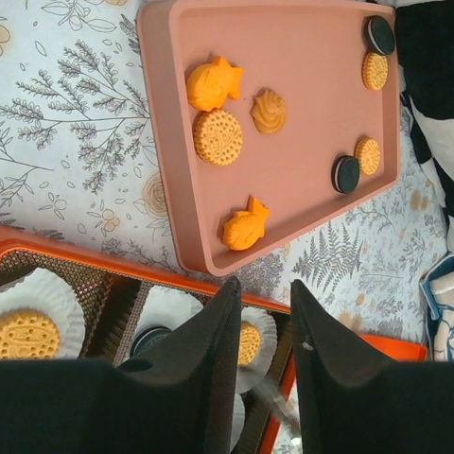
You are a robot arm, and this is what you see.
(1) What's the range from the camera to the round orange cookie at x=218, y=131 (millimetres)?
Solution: Somewhere near 346 mm.
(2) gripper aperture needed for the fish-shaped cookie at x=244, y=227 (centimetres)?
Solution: My estimate is 3.5 cm.
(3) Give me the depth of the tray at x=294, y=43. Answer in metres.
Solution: Approximately 0.407 m.
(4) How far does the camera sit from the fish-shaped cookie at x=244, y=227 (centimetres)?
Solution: 37.8 cm or so.
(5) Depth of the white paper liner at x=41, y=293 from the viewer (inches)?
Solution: It's 11.3 in away.
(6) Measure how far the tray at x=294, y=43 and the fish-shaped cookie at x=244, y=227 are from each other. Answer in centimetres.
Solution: Straight line: 19.4 cm.
